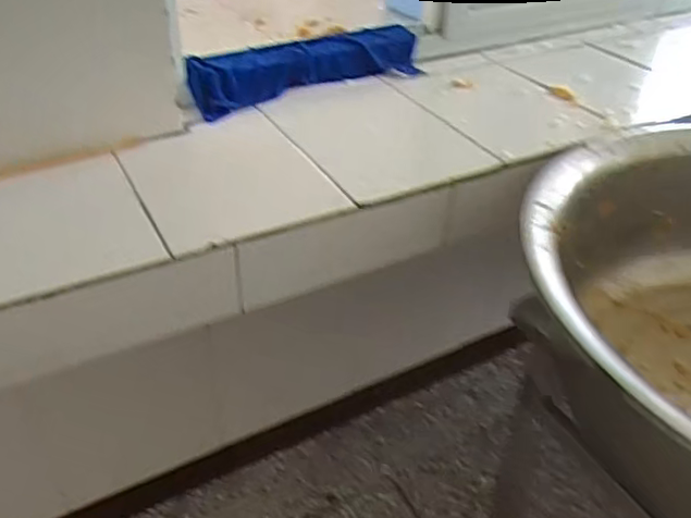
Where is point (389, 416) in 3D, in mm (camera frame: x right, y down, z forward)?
(112, 405, 1757)

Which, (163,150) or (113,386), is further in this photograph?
(113,386)

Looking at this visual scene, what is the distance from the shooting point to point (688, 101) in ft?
6.744

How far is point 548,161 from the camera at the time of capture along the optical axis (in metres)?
1.011

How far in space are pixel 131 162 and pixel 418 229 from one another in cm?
44.7

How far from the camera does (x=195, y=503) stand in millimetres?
1557

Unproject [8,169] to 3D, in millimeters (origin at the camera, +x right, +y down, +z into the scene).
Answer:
(-498, -132, 1007)

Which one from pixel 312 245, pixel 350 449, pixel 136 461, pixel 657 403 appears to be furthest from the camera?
pixel 350 449

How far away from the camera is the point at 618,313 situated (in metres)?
1.071

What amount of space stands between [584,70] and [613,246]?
502mm

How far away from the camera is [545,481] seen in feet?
5.112

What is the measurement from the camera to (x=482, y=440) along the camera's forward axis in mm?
1707

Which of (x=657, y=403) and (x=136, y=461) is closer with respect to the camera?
(x=657, y=403)

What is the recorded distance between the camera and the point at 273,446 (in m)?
1.643

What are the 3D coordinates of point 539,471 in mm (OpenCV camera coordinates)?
(445, 489, 1567)

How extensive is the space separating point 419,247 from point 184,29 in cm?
92.3

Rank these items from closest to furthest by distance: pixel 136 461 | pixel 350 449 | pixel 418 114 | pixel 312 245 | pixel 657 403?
pixel 657 403, pixel 312 245, pixel 418 114, pixel 136 461, pixel 350 449

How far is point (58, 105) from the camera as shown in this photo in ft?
3.301

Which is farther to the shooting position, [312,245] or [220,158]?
[220,158]

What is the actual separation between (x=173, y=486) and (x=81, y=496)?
199 millimetres

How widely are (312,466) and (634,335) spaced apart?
0.873 metres

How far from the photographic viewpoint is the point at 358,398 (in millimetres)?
1722

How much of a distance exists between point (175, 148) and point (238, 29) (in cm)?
62.0
